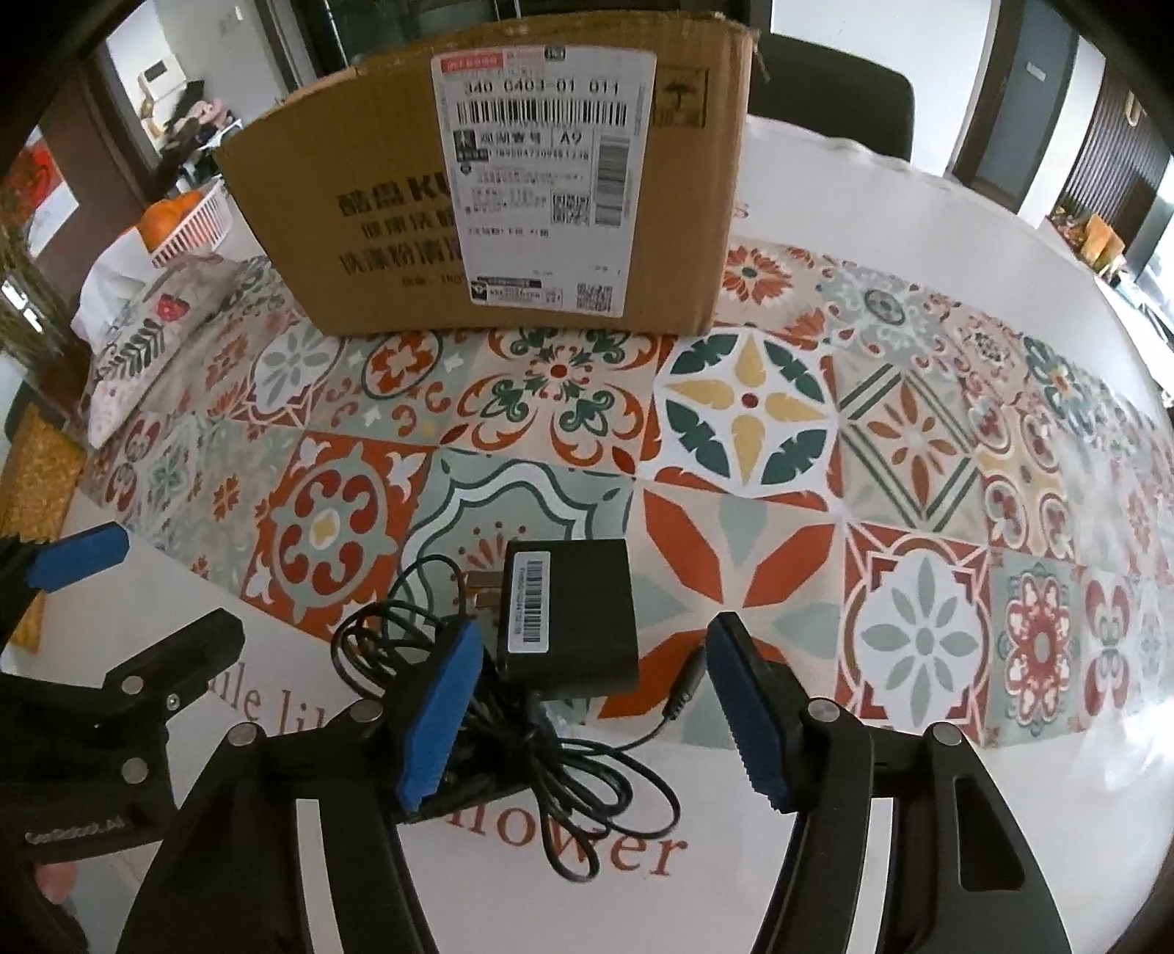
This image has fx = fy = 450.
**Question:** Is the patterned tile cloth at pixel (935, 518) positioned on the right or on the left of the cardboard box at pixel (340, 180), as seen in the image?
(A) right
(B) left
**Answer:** A

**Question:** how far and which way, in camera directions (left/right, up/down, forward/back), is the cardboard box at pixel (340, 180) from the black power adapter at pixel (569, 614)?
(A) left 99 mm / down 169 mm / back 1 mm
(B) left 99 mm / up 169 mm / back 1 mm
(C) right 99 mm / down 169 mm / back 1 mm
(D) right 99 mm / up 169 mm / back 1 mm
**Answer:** B

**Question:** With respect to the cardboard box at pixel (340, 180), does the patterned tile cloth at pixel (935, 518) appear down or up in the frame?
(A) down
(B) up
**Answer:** A

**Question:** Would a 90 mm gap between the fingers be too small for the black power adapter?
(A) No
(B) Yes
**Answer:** A

